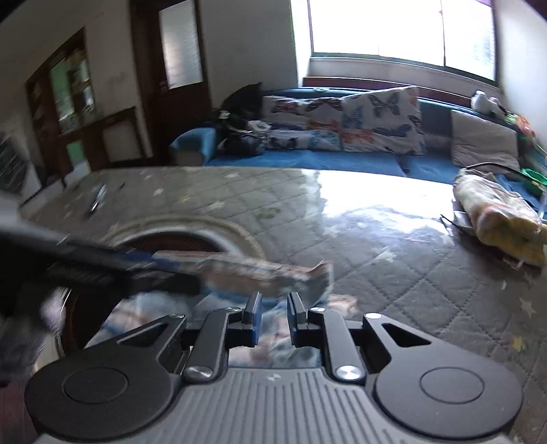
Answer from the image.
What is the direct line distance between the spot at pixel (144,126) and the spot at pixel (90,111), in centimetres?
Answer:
about 87.8 cm
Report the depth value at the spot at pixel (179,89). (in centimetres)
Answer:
about 224.2 cm
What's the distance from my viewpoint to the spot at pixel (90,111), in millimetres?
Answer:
about 2258 mm
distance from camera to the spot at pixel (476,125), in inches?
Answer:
about 50.2 in
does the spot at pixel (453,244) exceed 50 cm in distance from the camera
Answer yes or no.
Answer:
no
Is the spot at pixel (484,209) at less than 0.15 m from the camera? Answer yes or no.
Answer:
no
